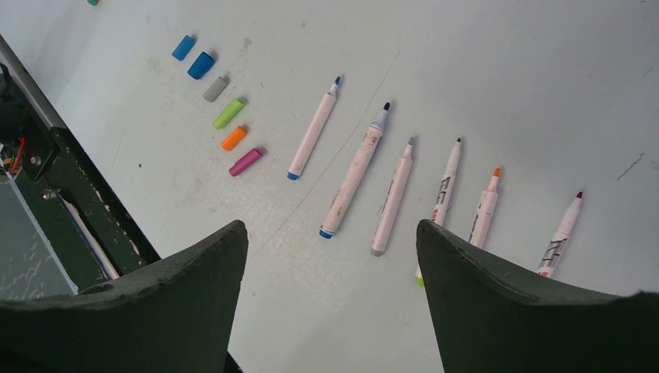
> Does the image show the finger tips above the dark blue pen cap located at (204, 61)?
no
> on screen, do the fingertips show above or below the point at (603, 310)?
above
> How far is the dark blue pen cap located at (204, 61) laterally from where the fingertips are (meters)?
left 0.147 meters
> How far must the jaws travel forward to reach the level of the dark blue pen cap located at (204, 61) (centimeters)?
27.5 centimeters
